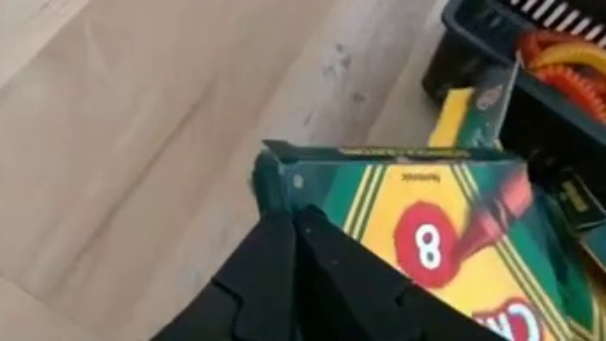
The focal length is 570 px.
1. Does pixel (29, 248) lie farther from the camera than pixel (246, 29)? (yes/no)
no
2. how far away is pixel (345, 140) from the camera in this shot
10 inches
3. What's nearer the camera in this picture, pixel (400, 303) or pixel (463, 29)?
pixel (400, 303)
